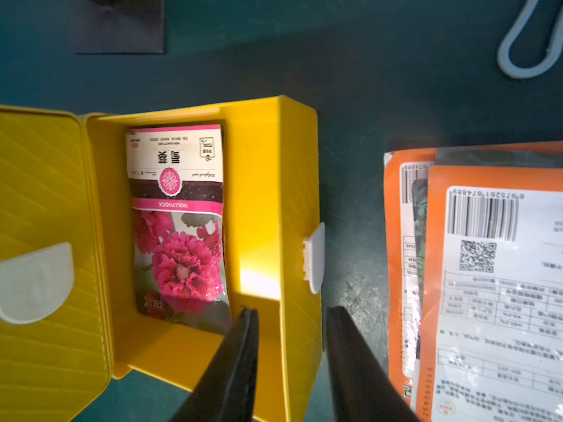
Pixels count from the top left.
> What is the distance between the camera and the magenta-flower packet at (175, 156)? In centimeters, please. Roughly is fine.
It's roughly 21 cm from the lens.
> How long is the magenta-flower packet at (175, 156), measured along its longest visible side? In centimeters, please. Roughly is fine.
Best guess, 17 cm.
